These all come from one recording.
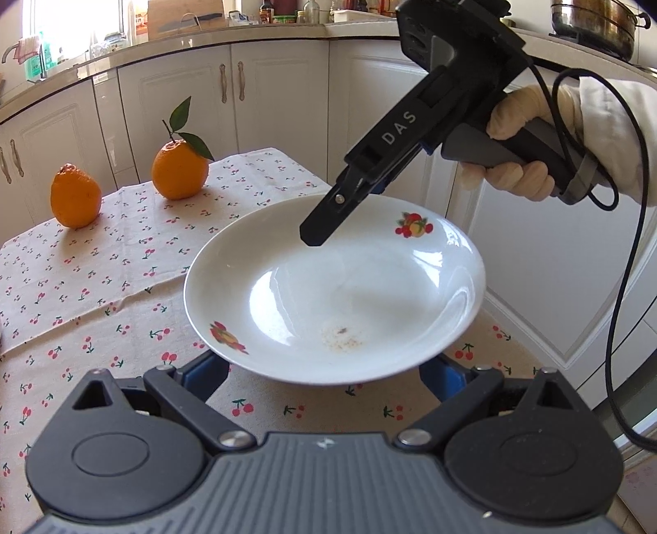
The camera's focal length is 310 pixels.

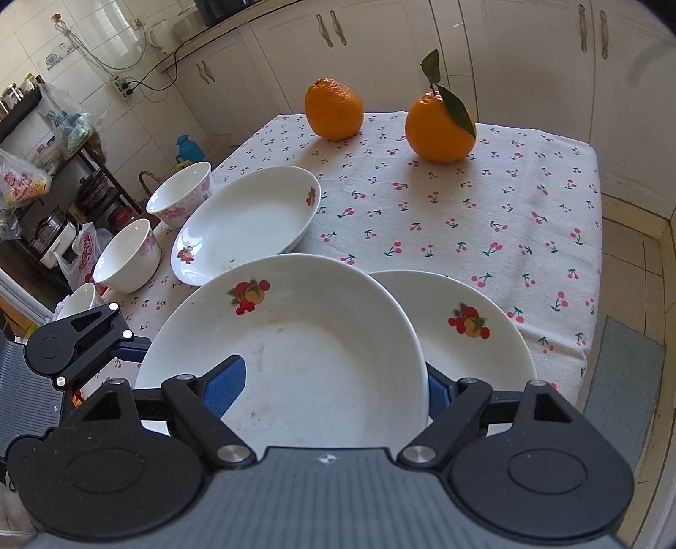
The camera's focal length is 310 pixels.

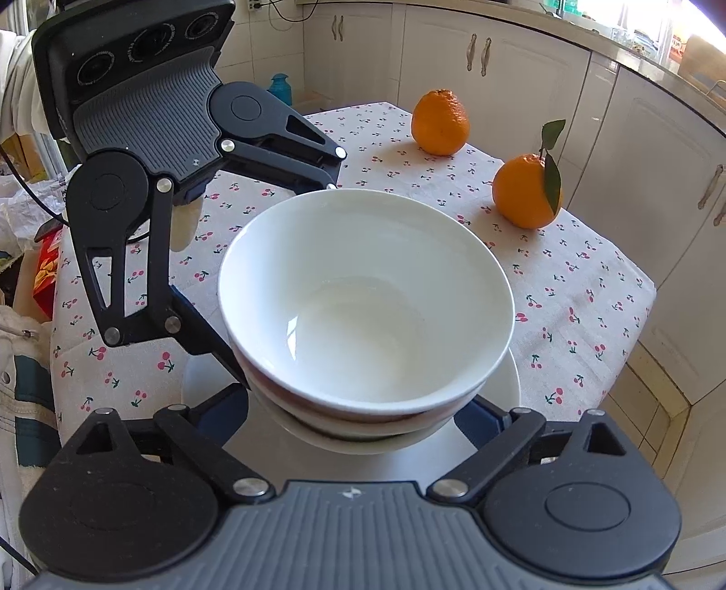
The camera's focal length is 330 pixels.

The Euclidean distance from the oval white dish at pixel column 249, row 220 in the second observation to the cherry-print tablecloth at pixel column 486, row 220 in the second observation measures 267mm.
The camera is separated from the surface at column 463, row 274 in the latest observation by 133mm.
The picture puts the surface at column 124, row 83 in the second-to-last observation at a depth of 1200mm.
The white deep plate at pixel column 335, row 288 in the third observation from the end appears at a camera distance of 185mm.
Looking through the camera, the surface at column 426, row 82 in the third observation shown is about 1053mm away.
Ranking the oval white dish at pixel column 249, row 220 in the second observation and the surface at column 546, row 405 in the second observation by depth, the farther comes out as the oval white dish at pixel column 249, row 220 in the second observation.
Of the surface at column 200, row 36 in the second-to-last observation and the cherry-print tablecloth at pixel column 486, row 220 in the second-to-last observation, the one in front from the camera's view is the cherry-print tablecloth at pixel column 486, row 220 in the second-to-last observation.
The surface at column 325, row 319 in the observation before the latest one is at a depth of 165mm.
